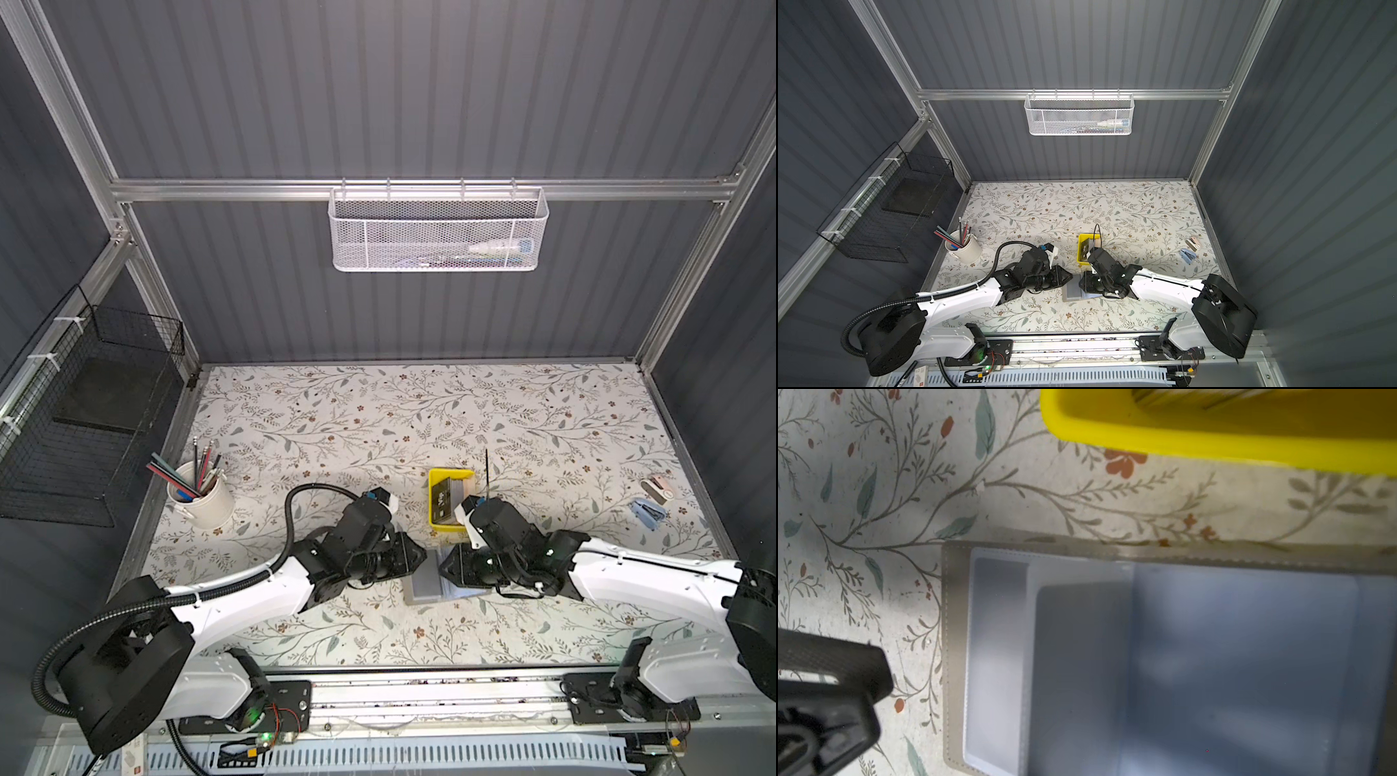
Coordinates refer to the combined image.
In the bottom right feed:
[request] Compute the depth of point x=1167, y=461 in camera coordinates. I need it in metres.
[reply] Roughly 0.124m from the viewpoint.
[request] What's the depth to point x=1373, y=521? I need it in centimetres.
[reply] It's roughly 10.5cm from the lens.
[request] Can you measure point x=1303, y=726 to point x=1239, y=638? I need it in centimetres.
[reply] Around 2.7cm, point to point.
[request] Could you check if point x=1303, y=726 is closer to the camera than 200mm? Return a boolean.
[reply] True
